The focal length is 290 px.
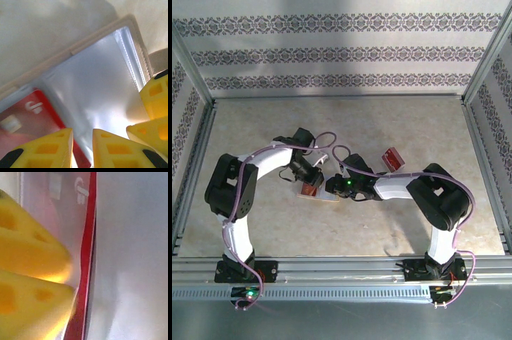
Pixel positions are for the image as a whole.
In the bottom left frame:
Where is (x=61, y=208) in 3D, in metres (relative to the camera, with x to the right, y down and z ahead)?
(-0.009, -0.020, 0.128)

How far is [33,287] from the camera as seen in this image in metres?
0.091

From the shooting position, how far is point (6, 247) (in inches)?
4.06

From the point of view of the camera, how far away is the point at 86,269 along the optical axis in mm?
119

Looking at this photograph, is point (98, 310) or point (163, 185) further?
point (98, 310)

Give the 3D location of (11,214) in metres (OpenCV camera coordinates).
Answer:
(-0.026, -0.015, 0.110)

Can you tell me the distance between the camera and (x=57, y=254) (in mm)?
109

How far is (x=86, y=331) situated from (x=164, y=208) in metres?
0.070

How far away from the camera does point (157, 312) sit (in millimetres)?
90

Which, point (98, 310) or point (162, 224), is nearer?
point (162, 224)

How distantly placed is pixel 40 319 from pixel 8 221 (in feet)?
0.141

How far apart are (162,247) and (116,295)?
2.9 cm

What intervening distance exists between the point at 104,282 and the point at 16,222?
3.8cm

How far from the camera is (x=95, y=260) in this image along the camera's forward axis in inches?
4.57

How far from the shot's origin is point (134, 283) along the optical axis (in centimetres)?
9.6

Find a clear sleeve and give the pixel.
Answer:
(154, 267)

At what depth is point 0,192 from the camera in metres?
0.114
